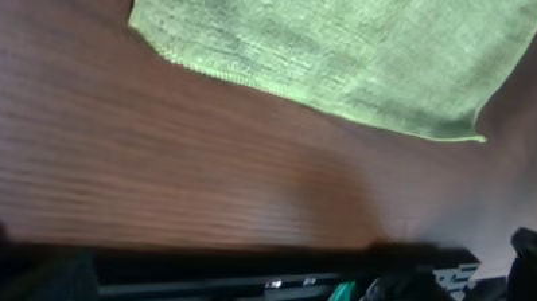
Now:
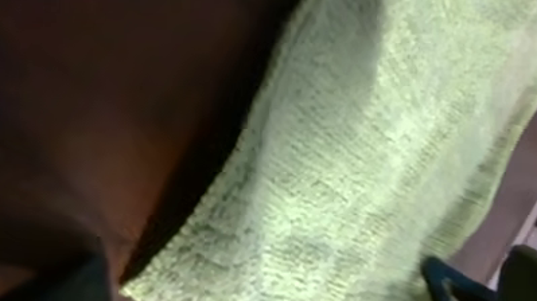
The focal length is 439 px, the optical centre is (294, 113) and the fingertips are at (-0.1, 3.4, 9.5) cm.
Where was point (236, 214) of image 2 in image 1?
out of view
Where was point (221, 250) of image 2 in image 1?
out of view
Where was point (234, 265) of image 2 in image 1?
[188, 1]
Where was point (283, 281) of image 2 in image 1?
[265, 54]
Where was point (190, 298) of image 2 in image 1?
[163, 21]
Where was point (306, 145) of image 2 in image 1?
out of view
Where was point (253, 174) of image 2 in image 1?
out of view
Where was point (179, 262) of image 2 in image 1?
out of view
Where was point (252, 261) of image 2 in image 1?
[210, 10]
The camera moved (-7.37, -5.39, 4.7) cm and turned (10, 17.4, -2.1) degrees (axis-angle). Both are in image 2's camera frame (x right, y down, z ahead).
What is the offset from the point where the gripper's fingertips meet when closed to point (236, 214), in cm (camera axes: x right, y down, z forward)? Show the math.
Same point in image 1: out of view, so can't triangulate
Depth: about 9.8 cm
Right of the camera = (x - centre x) * depth / focal length = (236 - 294) * 9.8 / 439 = -1.3 cm
Down from the camera = (y - centre y) * depth / focal length = (214 - 113) * 9.8 / 439 = 2.3 cm
From the fingertips = (right, down, depth) - fingertips = (-1.3, 2.3, 9.8) - (-0.1, 3.4, 9.5) = (-1.2, -1.1, 0.3) cm
Between the fingers? maybe
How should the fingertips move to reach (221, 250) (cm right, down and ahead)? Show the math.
Same point in image 1: out of view, so can't triangulate
Depth: about 9.9 cm
Right of the camera = (x - centre x) * depth / focal length = (221 - 294) * 9.9 / 439 = -1.6 cm
Down from the camera = (y - centre y) * depth / focal length = (250 - 113) * 9.9 / 439 = 3.1 cm
From the fingertips = (right, down, depth) - fingertips = (-1.6, 3.1, 9.9) - (-0.1, 3.4, 9.5) = (-1.5, -0.3, 0.4) cm
Between the fingers? yes
